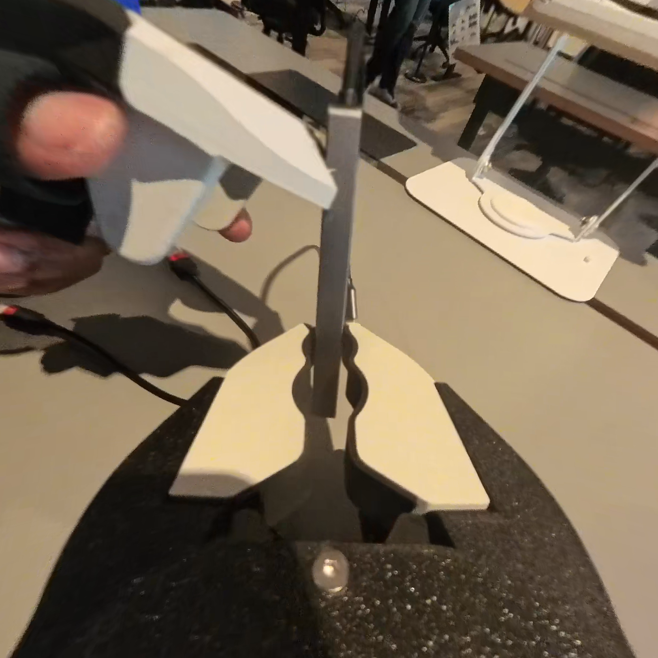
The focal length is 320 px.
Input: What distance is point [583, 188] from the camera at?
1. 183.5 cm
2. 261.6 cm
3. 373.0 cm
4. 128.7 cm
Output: 2. 261.6 cm
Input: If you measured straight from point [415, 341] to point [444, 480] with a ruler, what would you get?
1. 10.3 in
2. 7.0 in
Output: 2. 7.0 in
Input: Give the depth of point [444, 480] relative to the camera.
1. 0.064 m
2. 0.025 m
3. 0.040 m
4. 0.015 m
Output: 1. 0.064 m
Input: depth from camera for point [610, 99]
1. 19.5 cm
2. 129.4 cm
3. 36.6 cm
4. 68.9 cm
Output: 2. 129.4 cm
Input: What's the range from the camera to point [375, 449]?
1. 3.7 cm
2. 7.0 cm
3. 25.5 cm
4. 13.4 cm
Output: 2. 7.0 cm
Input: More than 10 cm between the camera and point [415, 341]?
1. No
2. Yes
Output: 2. Yes
